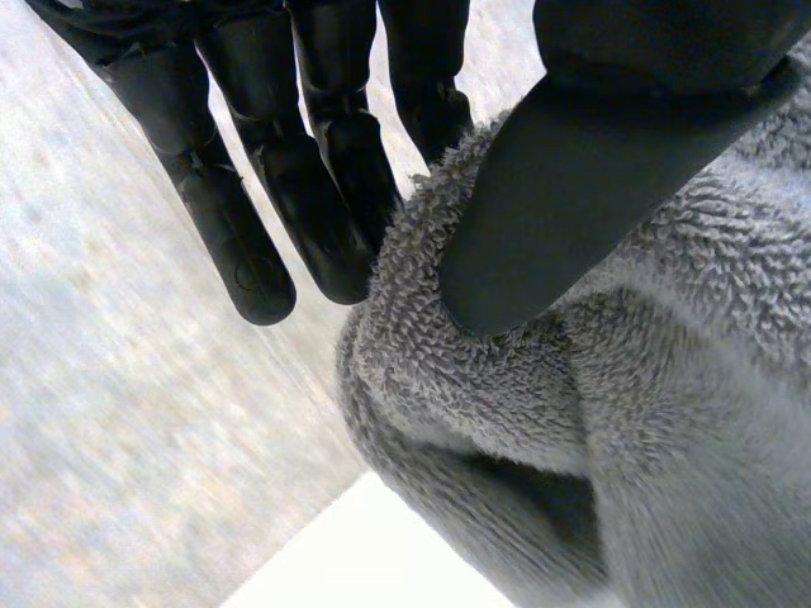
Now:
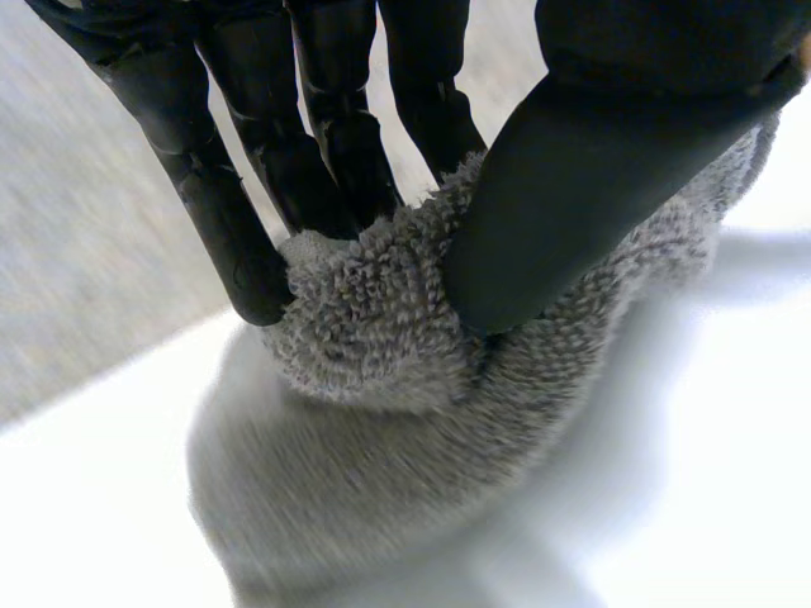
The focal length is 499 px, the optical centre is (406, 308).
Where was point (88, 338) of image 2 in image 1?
[201, 573]
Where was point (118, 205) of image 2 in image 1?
[215, 436]
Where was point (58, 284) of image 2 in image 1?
[170, 525]
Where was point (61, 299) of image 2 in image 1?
[173, 540]
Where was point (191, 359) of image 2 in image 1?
[306, 577]
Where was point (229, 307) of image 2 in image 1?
[326, 507]
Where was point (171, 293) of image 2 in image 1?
[271, 507]
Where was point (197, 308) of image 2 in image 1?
[296, 516]
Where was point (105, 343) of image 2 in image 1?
[217, 574]
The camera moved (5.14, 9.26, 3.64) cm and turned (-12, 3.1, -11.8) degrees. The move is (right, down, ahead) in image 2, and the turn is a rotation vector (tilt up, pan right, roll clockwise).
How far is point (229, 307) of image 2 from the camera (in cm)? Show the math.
Match in image 1: (326, 507)
Lens distortion: small
Corrected for the turn = (326, 507) rotated by (12, -3.1, 11.8) degrees = (276, 374)
Shift in y = 374 - 307 = 67 px
Pixels from centre = 374 - 308 = 66 px
Depth = (focal length * move down - pixels from centre * move ahead) / shift = (499 * 9.26 - 66 * 3.64) / 67 = (4620.74 - 240.24) / 67 = 4380.5 / 67 = 65.4 cm
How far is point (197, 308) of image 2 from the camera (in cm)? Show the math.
Match in image 1: (296, 516)
Lens distortion: small
Corrected for the turn = (296, 516) rotated by (12, -3.1, 11.8) degrees = (246, 377)
Shift in y = 377 - 308 = 69 px
Pixels from centre = 377 - 308 = 69 px
Depth = (focal length * move down - pixels from centre * move ahead) / shift = (499 * 9.26 - 69 * 3.64) / 69 = (4620.74 - 251.16) / 69 = 4369.58 / 69 = 63.3 cm
